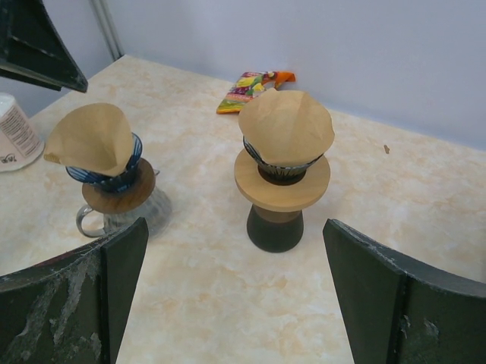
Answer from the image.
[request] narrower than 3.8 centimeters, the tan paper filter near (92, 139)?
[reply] No
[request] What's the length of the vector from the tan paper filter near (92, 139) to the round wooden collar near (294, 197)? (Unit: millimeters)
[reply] Approx. 253 millimeters
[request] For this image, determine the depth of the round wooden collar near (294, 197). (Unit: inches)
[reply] Approx. 13.6 inches
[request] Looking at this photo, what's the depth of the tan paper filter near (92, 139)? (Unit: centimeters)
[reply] Approx. 36.1 centimeters
